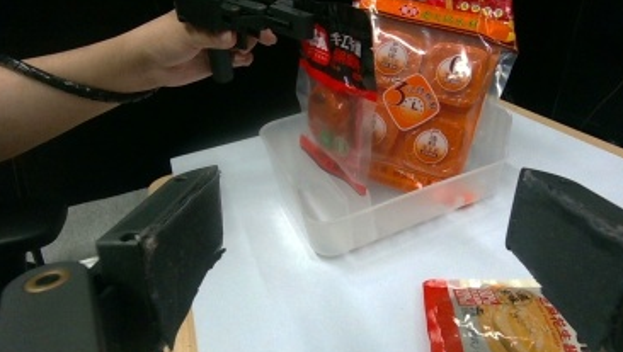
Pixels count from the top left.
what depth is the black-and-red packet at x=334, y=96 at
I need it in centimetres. 32.7
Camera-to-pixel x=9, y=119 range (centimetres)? 37.3
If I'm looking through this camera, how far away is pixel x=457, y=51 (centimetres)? 37.5
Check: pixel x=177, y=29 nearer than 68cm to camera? Yes.
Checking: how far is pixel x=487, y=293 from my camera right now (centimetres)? 27.9
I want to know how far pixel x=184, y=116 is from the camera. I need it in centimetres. 127.7
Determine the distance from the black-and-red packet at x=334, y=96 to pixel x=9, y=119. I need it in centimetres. 32.0
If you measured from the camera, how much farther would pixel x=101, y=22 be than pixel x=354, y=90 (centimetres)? 71.6
